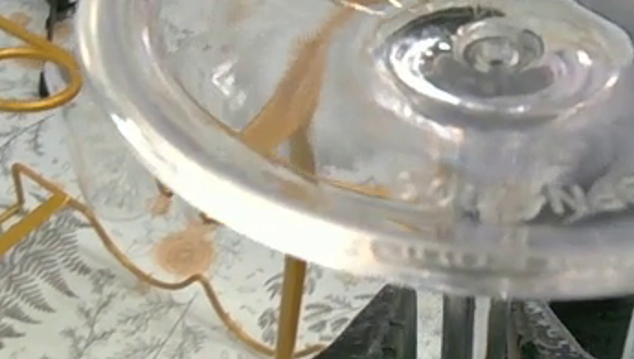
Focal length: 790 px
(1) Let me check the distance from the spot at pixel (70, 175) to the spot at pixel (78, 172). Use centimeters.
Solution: I'd say 1.4 centimetres.
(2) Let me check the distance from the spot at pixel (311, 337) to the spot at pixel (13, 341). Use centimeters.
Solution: I'd say 20.2 centimetres.
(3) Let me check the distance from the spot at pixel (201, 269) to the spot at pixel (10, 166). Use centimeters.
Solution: I'd say 18.1 centimetres.
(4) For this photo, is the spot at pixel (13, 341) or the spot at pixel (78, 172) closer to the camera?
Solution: Closer: the spot at pixel (13, 341)
